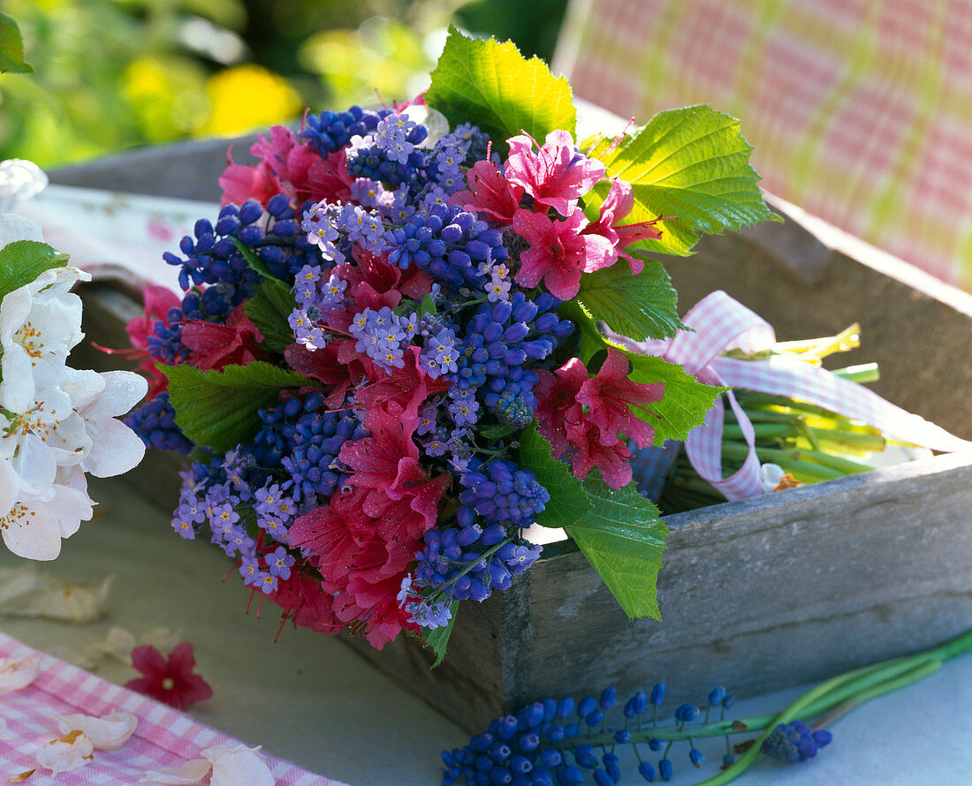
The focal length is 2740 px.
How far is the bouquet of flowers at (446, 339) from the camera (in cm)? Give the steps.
Edges: (127, 415), (706, 411)
Real span ≈ 20.2 cm
Span in the image = √((706 − 127)² + (415 − 411)²) = 579 px
Depth = focal length × real span ÷ span in the image = 2740 × 20.2 ÷ 579 = 95.6 cm
